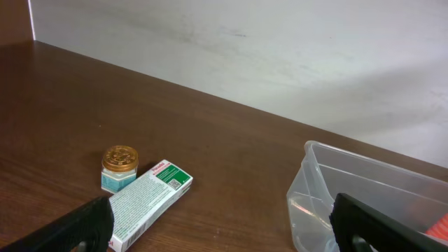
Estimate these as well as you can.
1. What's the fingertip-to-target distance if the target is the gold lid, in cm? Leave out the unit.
20.9
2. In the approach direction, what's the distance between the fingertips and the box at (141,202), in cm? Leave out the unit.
11.5
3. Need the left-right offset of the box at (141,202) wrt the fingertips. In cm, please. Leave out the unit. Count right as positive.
-9.1
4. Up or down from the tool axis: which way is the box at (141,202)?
down
